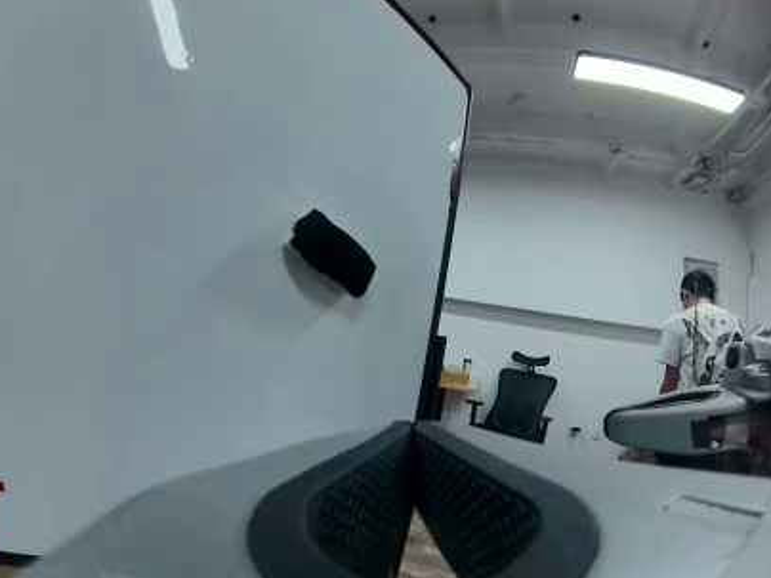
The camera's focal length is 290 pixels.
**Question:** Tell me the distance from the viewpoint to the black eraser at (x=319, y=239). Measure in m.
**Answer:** About 0.313 m

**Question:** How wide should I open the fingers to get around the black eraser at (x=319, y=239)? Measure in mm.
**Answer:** About 57 mm

